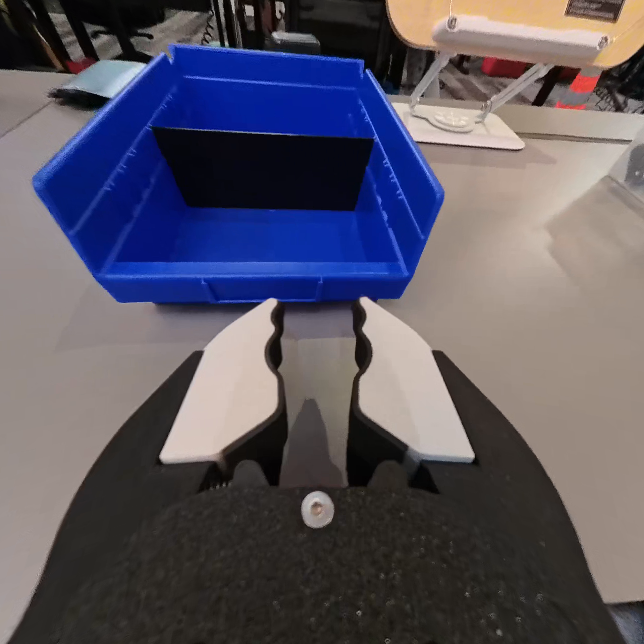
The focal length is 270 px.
| the surface at (18, 612) distance to camera | 11.9 cm |
| depth offset the surface at (418, 39) relative to the surface at (635, 469) | 15.9 cm |
| estimated depth of the surface at (601, 542) | 14.8 cm |
| the surface at (383, 46) distance from viewpoint | 138.2 cm |
| the surface at (200, 230) observed depth | 26.8 cm |
| camera range to the surface at (140, 41) | 262.2 cm |
